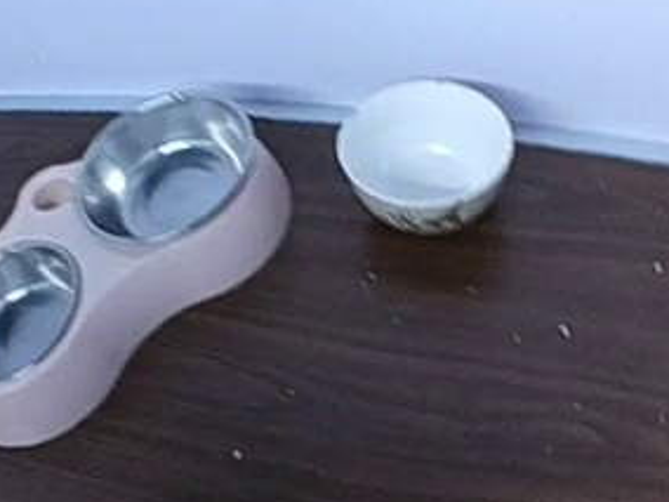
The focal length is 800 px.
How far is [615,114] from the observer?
0.593 m

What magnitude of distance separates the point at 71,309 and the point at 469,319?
0.862 feet

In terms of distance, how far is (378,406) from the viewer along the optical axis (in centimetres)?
49.5

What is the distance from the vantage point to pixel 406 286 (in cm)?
54.6

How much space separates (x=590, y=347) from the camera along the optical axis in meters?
0.497

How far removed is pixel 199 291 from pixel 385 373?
14.6 cm

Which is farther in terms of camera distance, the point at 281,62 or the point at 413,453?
the point at 281,62

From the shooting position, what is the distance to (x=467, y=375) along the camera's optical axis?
498mm

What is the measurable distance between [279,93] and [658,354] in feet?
1.240

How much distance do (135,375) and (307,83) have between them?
283 millimetres

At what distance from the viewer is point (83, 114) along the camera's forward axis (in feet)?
2.358

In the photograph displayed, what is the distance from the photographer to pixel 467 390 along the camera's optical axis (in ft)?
1.616

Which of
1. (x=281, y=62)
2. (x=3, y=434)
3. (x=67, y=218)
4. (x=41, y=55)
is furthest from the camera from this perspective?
(x=41, y=55)

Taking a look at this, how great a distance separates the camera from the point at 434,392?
49.5 cm

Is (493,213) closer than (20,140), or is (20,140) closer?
(493,213)

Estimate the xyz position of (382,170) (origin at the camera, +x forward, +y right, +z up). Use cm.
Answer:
(55.8, 3.4, 5.6)

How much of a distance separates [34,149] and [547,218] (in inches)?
17.97

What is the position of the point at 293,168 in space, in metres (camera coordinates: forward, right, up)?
(0.630, -0.032, 0.065)

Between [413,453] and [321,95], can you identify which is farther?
[321,95]

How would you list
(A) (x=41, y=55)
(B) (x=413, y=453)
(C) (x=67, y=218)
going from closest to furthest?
(B) (x=413, y=453) → (C) (x=67, y=218) → (A) (x=41, y=55)

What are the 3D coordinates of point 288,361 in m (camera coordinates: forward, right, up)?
(0.524, -0.030, -0.073)

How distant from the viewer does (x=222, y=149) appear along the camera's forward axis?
1.955 feet

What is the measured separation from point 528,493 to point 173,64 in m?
0.466
